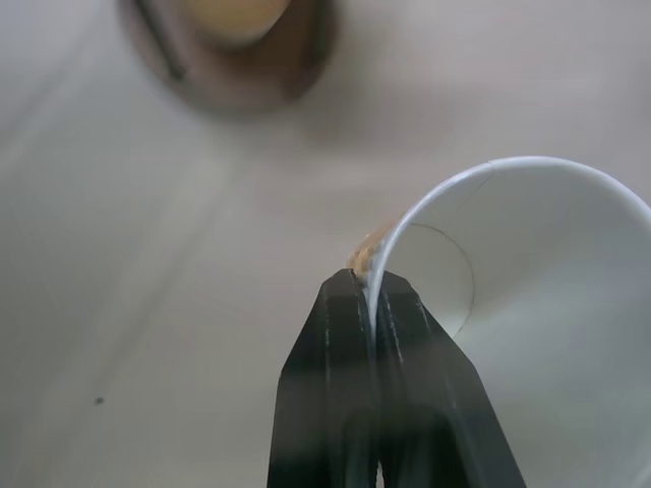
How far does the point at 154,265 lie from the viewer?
19.4 centimetres

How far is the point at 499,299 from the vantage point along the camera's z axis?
0.136 metres

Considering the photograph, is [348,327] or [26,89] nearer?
[348,327]

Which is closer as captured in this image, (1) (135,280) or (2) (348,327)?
(2) (348,327)

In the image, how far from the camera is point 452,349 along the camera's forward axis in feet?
0.211

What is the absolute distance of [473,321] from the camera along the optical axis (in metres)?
0.147

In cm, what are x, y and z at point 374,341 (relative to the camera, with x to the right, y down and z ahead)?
(0.9, 1.6, 6.8)

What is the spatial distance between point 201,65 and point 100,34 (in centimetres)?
5.0

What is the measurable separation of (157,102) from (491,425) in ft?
0.644

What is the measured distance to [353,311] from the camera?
2.80 inches

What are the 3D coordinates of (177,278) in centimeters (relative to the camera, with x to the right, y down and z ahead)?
(-6.9, 1.7, 19.5)

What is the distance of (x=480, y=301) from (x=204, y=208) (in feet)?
0.433

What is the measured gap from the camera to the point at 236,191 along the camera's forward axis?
0.658 ft

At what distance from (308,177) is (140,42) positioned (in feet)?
0.336

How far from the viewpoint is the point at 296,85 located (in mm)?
202

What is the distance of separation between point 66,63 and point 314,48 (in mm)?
119

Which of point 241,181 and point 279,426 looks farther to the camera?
point 241,181

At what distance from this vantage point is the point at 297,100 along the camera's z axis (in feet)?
0.677

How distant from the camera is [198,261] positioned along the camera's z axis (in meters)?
0.197

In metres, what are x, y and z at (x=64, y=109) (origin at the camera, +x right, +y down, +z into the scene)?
(-0.120, -0.064, 0.188)
